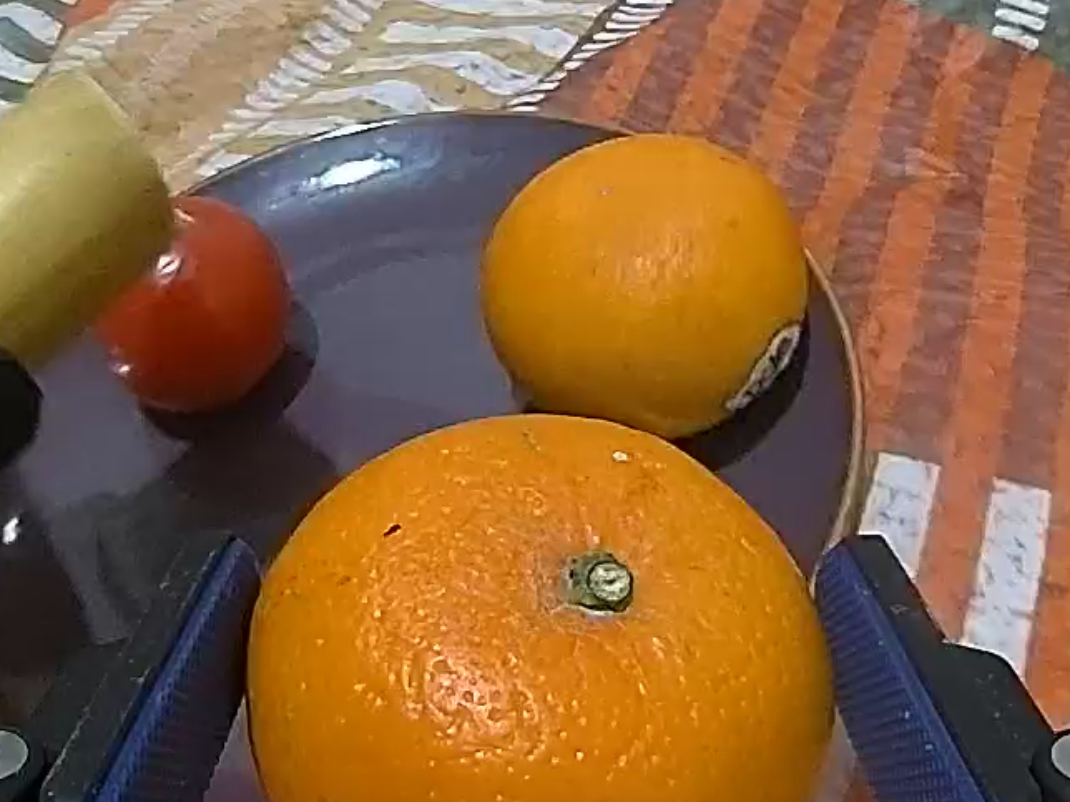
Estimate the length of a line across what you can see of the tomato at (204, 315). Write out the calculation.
Actual size ≈ 4.6 cm
Edge pixels: (143, 404), (263, 231)
Apparent size = sqrt((263 - 143)^2 + (404 - 231)^2) = 211 px
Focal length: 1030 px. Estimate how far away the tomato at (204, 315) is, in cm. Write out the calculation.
Depth = focal length * actual size / apparent size = 1030 * 4.6 / 211 = 22.5 cm
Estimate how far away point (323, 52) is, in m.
0.349
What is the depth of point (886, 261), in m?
0.233
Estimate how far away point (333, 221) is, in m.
0.257
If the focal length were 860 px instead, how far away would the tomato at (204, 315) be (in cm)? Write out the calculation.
Depth = focal length * actual size / apparent size = 860 * 4.6 / 211 = 18.7 cm
